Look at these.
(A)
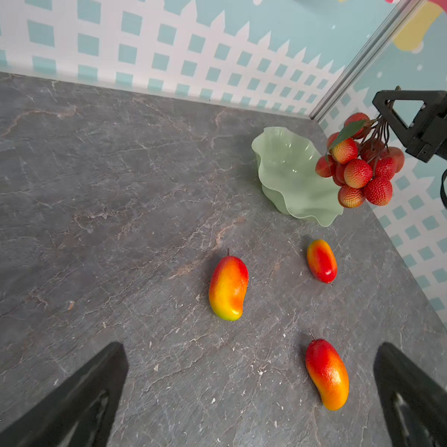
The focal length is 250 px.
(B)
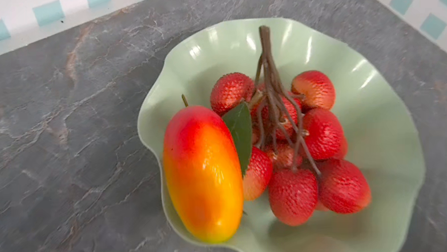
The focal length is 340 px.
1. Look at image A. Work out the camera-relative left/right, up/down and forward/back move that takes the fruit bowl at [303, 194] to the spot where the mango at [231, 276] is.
left 5.8 in; down 4.8 in; back 9.5 in
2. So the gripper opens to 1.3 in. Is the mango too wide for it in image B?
yes
